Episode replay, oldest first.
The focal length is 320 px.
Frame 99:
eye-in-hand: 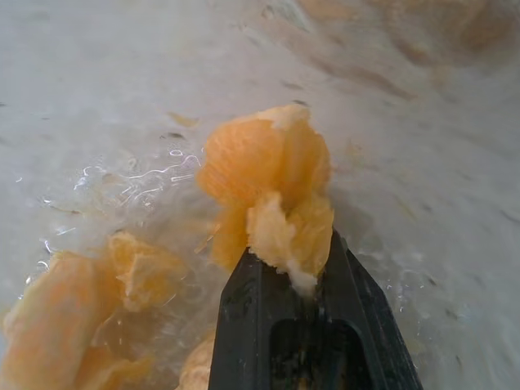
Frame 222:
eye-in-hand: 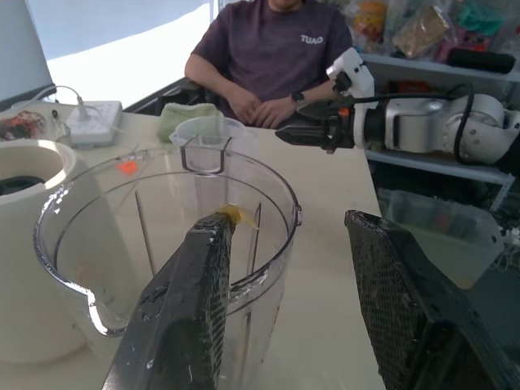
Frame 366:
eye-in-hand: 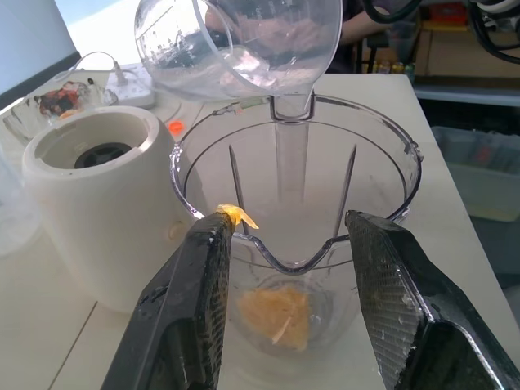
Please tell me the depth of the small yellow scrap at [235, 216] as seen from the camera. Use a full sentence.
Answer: The small yellow scrap at [235, 216] sits 4.1 inches from the camera.
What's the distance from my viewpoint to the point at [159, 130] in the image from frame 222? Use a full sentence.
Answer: Measured from the camera, the point at [159, 130] in the image from frame 222 is 25.6 inches away.
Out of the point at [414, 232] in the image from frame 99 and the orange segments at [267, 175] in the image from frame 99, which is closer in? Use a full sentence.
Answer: Checking the point at [414, 232] in the image from frame 99 against the orange segments at [267, 175] in the image from frame 99, the one with less depth is the orange segments at [267, 175] in the image from frame 99.
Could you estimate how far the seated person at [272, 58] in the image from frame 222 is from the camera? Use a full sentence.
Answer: In camera coordinates, the seated person at [272, 58] in the image from frame 222 has a depth of 40.4 inches.
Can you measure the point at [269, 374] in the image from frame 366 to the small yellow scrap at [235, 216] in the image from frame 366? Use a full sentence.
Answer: From the point at [269, 374] in the image from frame 366 to the small yellow scrap at [235, 216] in the image from frame 366 it is 8.0 inches.
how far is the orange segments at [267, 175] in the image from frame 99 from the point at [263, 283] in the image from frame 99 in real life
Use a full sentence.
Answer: The real-world distance between the point at [263, 283] in the image from frame 99 and the orange segments at [267, 175] in the image from frame 99 is approximately 0.9 inches.
